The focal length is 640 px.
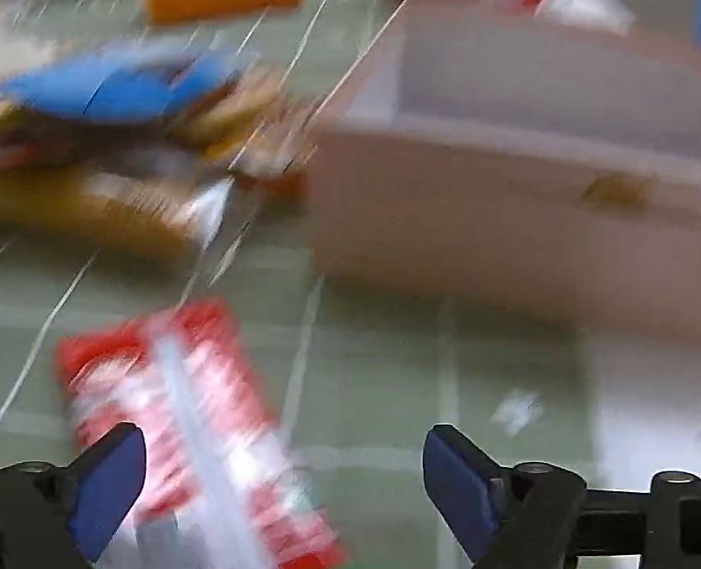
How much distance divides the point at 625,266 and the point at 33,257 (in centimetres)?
24.1

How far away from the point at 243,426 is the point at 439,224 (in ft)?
0.315

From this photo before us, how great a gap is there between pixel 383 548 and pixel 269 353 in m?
0.082

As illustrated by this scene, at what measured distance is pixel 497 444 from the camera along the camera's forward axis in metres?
0.188

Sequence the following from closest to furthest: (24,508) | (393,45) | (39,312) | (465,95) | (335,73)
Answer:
(24,508)
(39,312)
(393,45)
(465,95)
(335,73)

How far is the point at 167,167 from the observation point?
26.8 cm

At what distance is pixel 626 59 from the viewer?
1.110 feet

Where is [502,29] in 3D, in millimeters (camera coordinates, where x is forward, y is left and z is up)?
(349, -91, 147)

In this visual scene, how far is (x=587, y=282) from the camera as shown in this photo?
21.9 cm

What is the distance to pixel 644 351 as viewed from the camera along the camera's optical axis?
0.219 meters

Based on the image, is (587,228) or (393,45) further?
(393,45)

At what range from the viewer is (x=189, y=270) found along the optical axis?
0.831 ft

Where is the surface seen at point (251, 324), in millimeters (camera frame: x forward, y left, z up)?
(228, 35, -14)

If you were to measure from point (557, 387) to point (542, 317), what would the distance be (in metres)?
0.034

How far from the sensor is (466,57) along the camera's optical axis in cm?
36.1

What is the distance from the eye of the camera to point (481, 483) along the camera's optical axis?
4.21 inches

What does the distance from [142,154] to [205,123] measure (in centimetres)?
4.2

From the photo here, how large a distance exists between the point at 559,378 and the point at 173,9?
490 millimetres

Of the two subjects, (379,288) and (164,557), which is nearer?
(164,557)

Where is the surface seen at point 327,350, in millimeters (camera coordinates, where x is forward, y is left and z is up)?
(219, 8, -22)

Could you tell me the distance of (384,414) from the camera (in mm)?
197

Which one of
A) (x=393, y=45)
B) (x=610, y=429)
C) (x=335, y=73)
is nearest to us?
(x=610, y=429)

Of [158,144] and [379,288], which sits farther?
[158,144]
